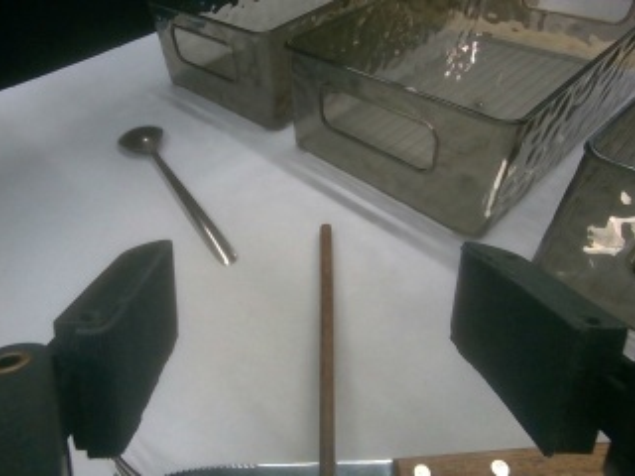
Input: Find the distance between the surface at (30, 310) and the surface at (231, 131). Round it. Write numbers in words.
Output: eight inches
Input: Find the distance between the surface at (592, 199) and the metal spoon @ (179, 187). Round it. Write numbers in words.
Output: nine inches
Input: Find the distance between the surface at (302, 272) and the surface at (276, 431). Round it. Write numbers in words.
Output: three inches
